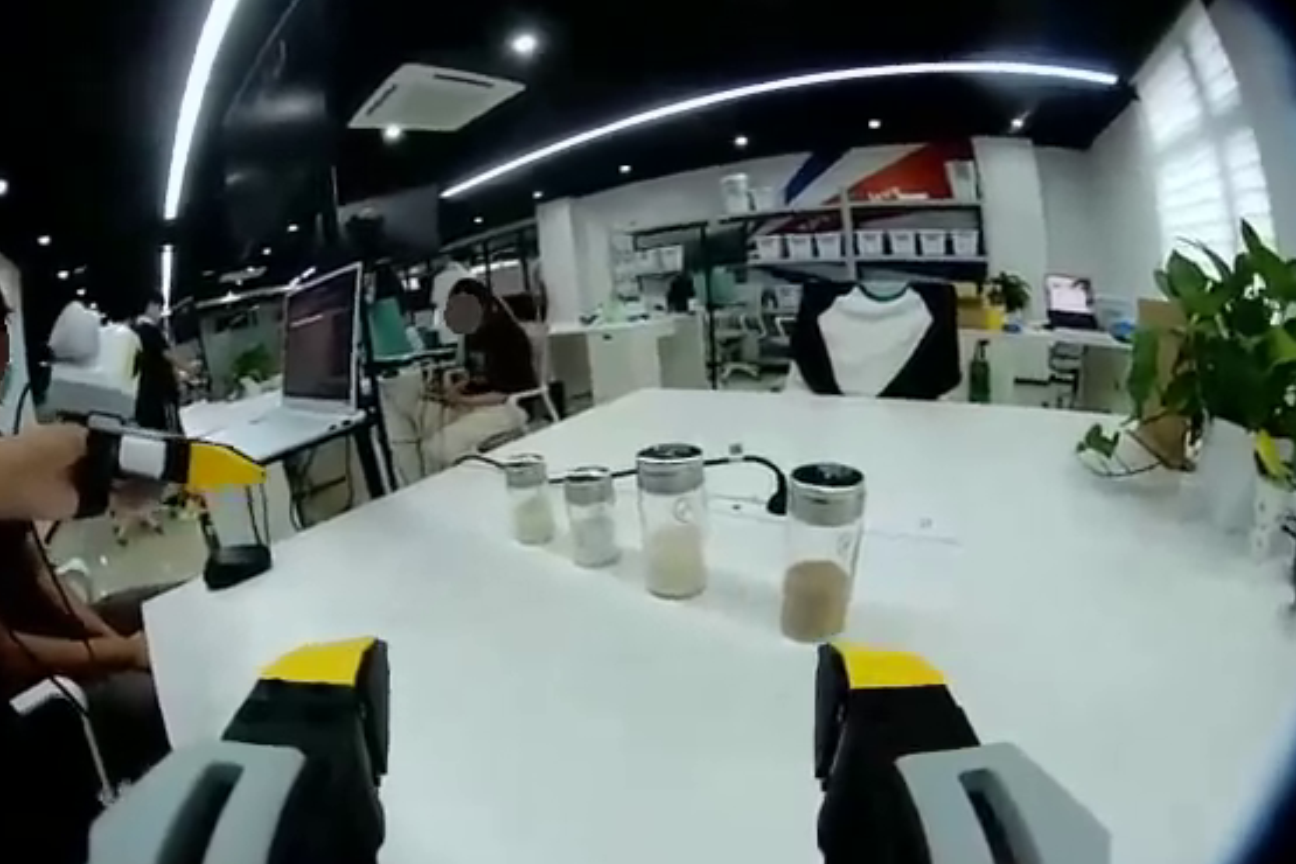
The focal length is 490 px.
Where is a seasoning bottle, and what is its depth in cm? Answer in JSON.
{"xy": [671, 468], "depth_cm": 37.3}
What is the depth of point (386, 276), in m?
1.968
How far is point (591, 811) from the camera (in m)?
0.204
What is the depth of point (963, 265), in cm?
347.0
